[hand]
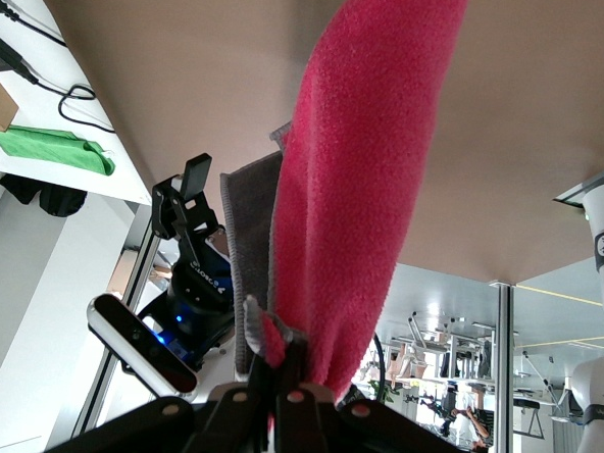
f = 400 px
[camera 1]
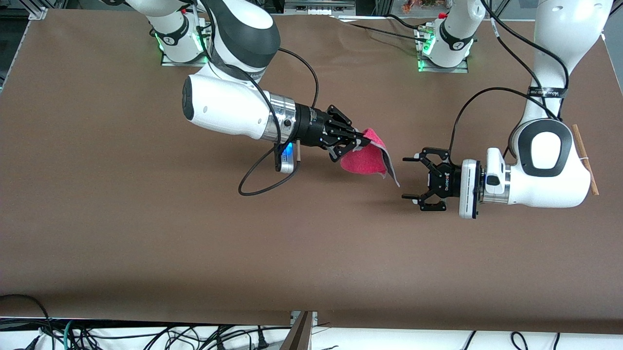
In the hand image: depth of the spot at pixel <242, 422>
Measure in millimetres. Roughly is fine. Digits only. 105
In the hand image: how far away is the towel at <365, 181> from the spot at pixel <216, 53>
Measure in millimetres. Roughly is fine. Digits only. 528
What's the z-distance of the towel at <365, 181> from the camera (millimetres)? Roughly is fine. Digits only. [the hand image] 159
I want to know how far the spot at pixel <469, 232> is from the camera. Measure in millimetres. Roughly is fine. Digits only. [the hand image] 993
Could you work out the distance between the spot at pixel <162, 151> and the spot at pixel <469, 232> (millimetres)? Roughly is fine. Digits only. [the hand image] 780
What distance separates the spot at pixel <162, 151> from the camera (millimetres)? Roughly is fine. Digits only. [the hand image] 930
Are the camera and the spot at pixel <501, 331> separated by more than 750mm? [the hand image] Yes.
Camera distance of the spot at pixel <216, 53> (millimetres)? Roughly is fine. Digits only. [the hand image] 600
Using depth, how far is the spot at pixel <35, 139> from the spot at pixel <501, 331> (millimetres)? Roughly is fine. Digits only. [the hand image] 1446
